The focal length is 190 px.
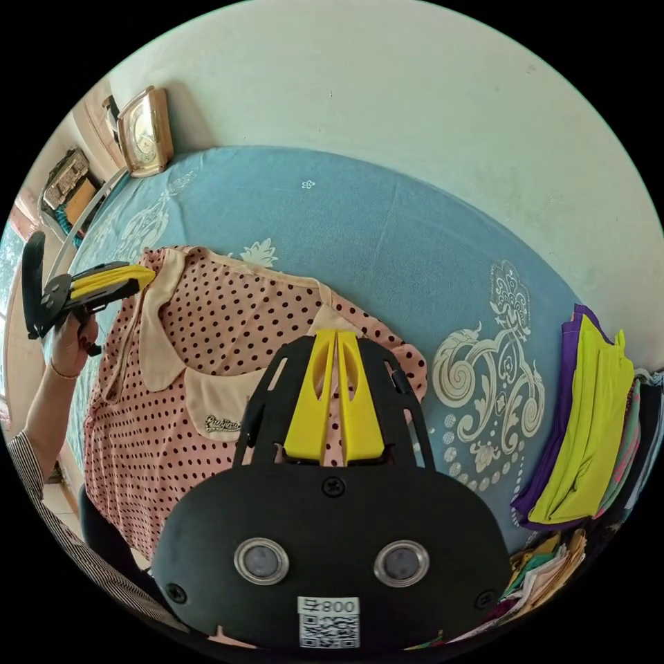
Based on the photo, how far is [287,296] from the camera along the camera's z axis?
0.281m

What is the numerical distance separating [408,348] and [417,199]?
0.330 meters

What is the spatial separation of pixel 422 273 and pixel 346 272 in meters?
0.127

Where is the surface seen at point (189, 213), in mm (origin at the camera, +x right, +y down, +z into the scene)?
(-352, -300, 333)

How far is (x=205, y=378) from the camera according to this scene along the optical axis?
24.2cm

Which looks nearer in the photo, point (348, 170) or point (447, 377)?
point (447, 377)

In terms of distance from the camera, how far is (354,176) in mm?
342

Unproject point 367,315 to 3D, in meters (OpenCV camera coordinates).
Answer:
(0.045, -0.030, 0.261)

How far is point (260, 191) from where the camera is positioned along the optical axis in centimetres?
33.6

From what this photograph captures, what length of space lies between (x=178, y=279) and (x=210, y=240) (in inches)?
3.89

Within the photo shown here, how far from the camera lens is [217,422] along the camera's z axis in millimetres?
235

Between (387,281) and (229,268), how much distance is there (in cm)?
26.5

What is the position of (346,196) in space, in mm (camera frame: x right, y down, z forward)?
(23, -279, 326)

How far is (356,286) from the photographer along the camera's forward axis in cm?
28.4

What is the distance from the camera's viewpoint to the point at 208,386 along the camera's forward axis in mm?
241

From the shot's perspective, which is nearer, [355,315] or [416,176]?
[355,315]

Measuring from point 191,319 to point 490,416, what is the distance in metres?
0.521

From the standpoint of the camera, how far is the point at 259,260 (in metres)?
0.297

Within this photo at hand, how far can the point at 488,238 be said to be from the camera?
31.7 cm

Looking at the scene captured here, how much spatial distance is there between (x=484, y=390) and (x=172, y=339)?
1.733 feet
